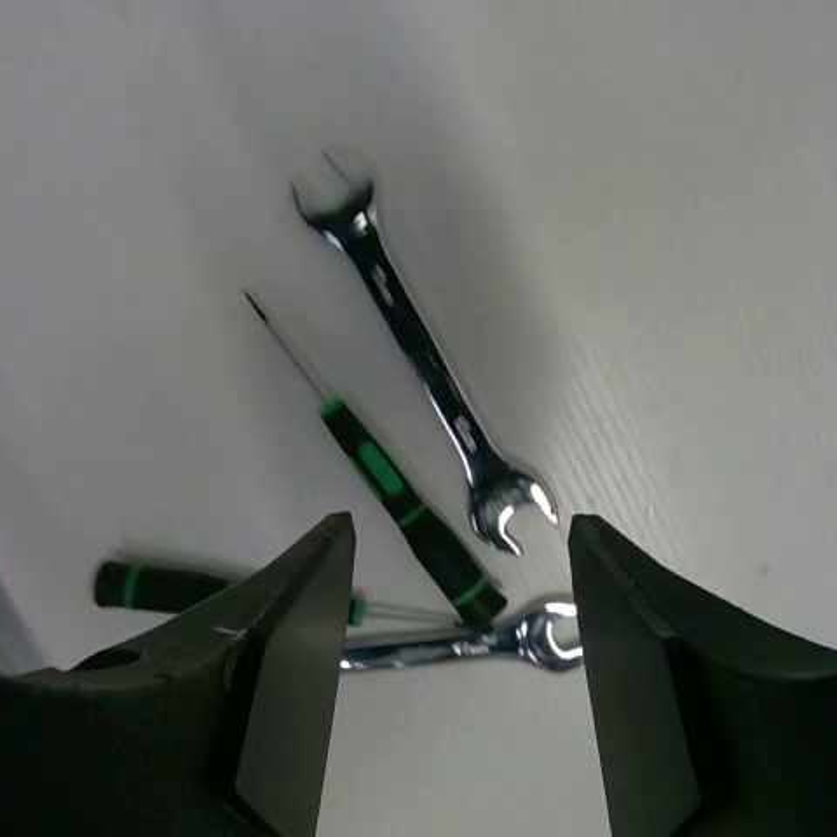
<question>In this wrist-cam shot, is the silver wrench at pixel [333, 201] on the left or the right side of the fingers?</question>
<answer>Left.</answer>
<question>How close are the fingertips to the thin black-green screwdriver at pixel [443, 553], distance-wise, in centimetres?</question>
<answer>10.1 centimetres.</answer>
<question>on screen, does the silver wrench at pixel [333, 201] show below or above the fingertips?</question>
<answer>Above.</answer>
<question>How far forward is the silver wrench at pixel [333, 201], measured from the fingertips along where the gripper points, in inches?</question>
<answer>5.3 inches.</answer>
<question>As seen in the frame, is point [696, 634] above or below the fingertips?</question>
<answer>Below.</answer>
